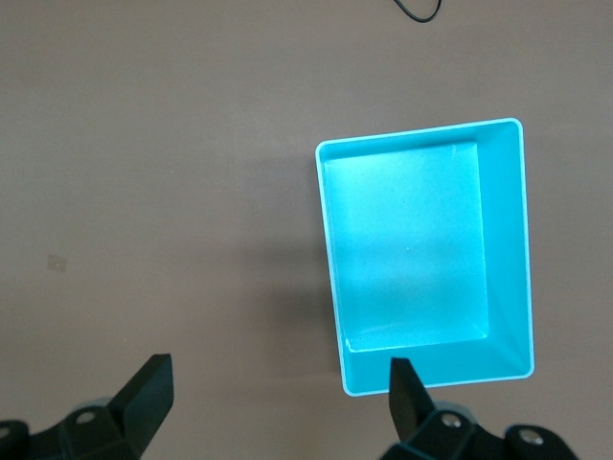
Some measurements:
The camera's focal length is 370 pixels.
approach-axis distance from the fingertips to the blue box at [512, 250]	31 centimeters
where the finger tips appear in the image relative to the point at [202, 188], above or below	below
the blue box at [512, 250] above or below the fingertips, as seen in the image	above
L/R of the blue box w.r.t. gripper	right
